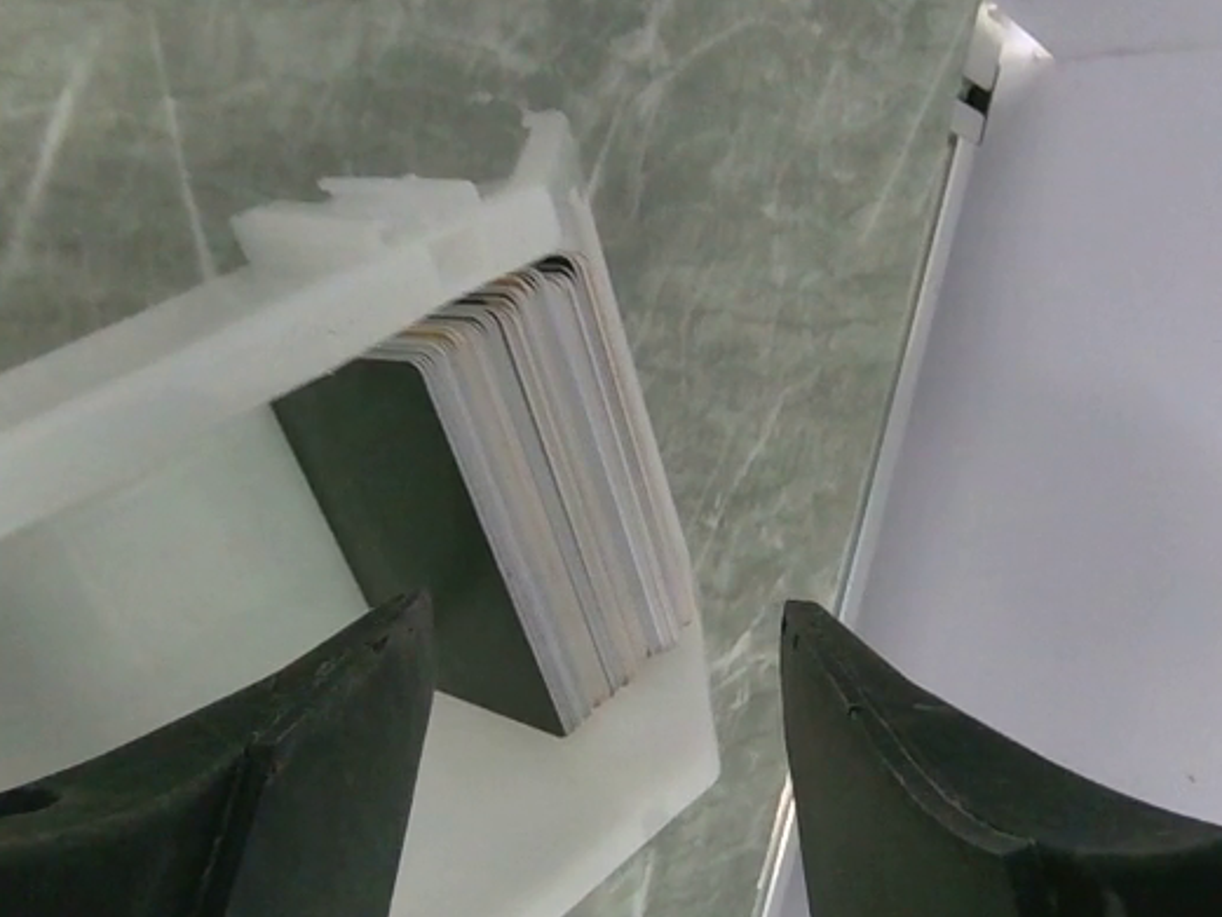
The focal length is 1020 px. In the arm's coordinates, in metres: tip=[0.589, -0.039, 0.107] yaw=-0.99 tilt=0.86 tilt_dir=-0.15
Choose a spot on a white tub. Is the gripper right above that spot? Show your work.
White tub: pixel (50, 484)
Where the gripper would land: (451, 537)
Error right in the image ≈ -0.065 m
Error up in the image ≈ 0.028 m
Image right, in the arm's axes = (cos(yaw), sin(yaw)) = (cos(-0.99), sin(-0.99)) = (0.549, -0.836)
Image up, in the arm's axes = (-sin(yaw), cos(yaw)) = (0.836, 0.549)
Move = error right × image right + error up × image up = -0.065 × (0.549, -0.836) + 0.028 × (0.836, 0.549) = (-0.012, 0.070) m
New position = tip + move = (0.589, -0.039) + (-0.012, 0.070) = (0.577, 0.031) m
Distance to move = √((-0.012)² + 0.070²) = 0.071 m
Lined up (within 0.02 m)? 0.071 ≥ 0.02, so no
